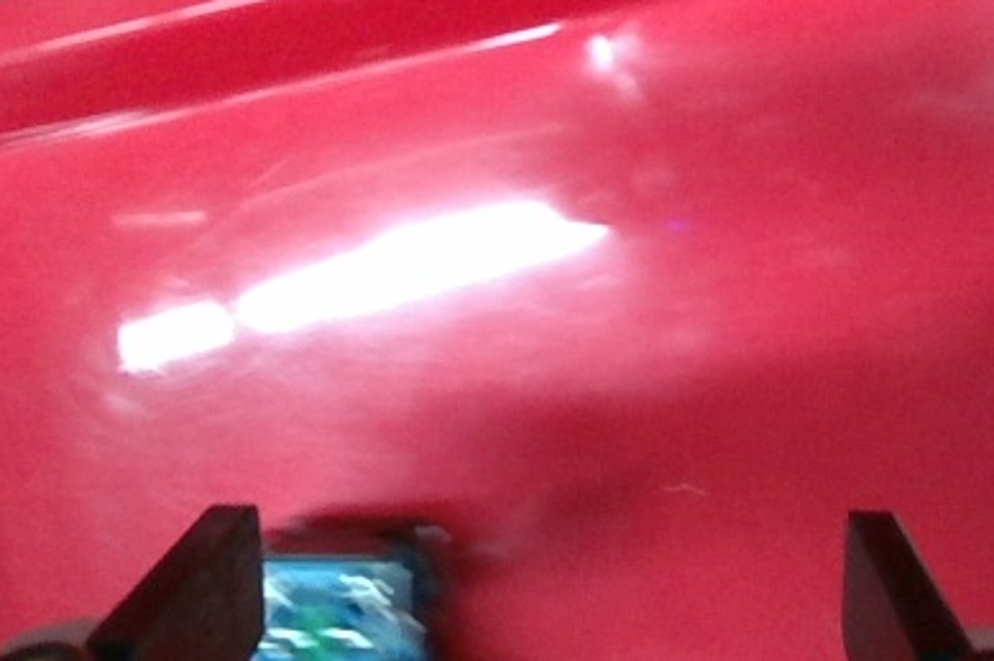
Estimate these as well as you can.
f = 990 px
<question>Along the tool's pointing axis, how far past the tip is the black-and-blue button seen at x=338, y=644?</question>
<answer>0.9 inches</answer>
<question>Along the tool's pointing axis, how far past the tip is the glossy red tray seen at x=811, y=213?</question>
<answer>2.1 inches</answer>
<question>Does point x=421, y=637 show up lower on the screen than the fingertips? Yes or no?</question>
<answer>Yes</answer>
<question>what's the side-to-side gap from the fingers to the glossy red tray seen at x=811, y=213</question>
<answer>2.0 inches right</answer>
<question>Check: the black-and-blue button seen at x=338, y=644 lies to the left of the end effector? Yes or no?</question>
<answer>Yes</answer>
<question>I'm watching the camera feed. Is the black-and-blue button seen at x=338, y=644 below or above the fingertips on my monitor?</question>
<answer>Below</answer>
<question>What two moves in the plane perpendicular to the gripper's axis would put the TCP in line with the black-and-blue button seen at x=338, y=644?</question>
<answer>1.7 inches left; 1.1 inches down</answer>
